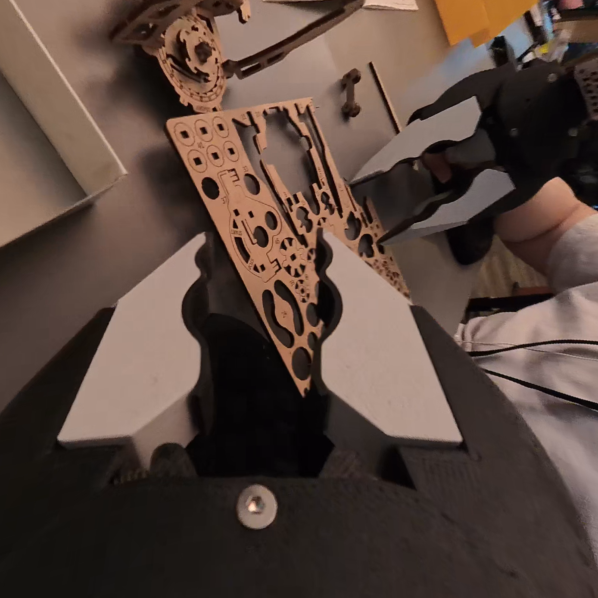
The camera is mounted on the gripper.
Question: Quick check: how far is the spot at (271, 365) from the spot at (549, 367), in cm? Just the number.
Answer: 32.7

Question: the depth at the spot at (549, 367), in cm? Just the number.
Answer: 37.1

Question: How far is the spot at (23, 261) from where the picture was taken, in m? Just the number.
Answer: 0.108

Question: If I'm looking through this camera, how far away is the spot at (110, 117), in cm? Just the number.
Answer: 13.1

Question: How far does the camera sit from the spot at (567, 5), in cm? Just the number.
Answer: 199.7

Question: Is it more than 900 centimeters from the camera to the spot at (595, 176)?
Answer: nope

